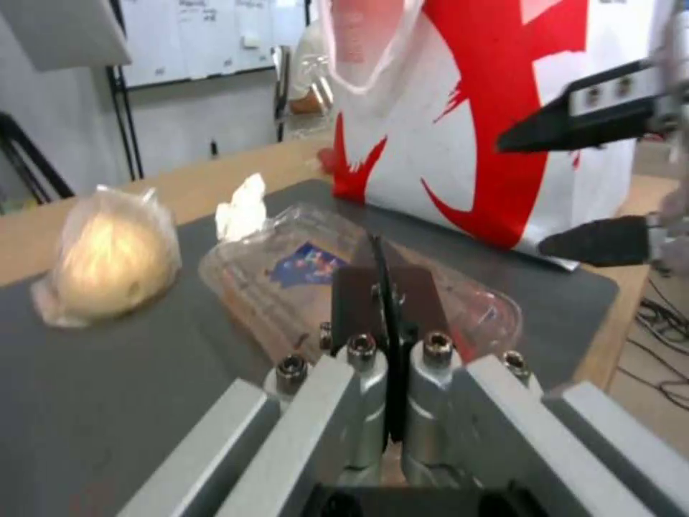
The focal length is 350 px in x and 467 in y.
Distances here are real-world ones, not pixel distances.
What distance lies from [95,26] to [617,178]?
1611 millimetres

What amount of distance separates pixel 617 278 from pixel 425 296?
0.770ft

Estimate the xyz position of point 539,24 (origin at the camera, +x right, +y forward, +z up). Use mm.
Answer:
(128, 227, 115)

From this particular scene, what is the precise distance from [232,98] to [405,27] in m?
2.965

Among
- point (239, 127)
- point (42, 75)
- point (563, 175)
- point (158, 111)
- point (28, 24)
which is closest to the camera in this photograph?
point (563, 175)

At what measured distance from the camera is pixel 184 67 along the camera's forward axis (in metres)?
2.448

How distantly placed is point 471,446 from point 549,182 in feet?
0.743

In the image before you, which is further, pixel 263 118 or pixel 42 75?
pixel 263 118

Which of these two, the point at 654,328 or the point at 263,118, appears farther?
the point at 263,118

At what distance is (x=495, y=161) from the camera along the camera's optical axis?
0.902 feet

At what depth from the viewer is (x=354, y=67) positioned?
326mm

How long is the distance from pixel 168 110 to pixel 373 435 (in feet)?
9.645

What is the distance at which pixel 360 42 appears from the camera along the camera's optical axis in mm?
311

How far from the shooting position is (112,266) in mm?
256

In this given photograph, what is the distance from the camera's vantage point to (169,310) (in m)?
0.278

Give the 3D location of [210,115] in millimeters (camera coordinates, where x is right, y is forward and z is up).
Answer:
(-1080, 2808, 863)

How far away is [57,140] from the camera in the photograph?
7.035ft

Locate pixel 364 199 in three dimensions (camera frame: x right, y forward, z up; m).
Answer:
(0.024, 0.421, 0.053)

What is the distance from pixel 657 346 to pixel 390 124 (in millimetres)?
1607

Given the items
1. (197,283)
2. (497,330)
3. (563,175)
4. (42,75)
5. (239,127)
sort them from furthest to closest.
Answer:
(239,127) > (42,75) > (197,283) > (563,175) > (497,330)

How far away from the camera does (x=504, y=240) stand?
0.299m

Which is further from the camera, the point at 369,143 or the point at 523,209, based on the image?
the point at 369,143

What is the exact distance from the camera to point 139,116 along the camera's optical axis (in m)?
2.452
